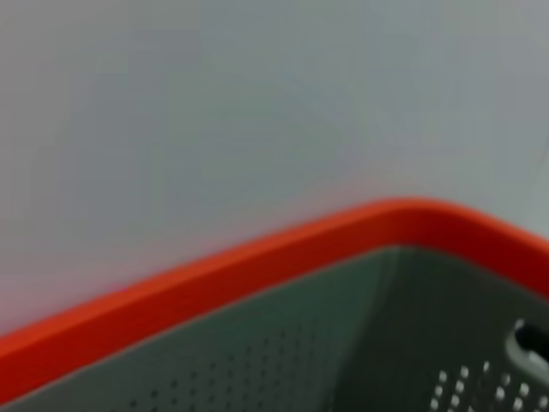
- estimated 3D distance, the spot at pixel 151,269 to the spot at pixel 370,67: 13 centimeters
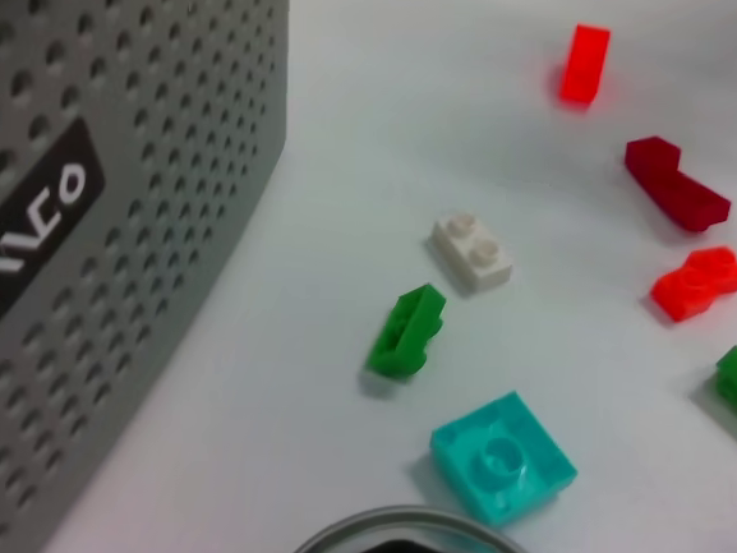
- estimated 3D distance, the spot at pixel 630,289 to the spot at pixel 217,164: 16 centimeters
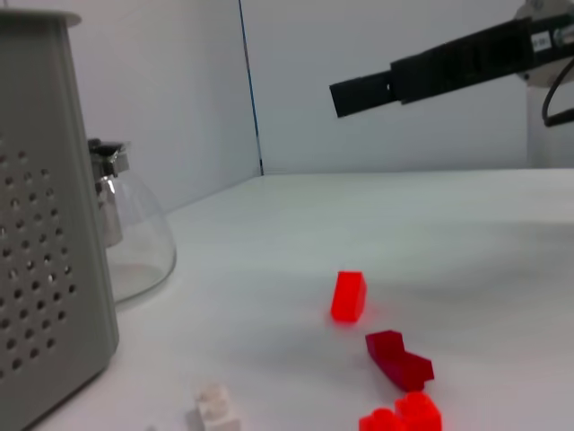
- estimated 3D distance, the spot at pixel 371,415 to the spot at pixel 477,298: 15 centimeters
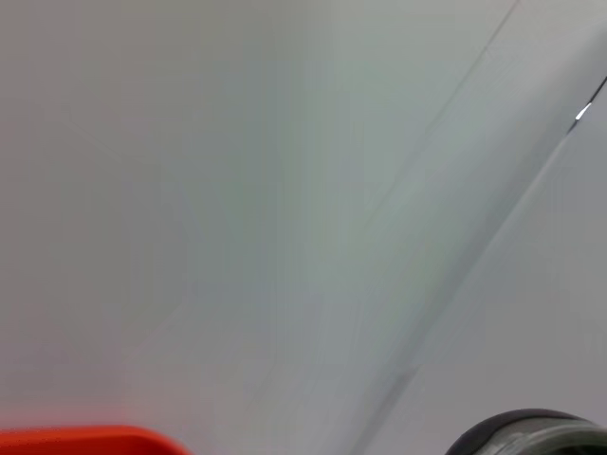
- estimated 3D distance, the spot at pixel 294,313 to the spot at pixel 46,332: 24 centimeters
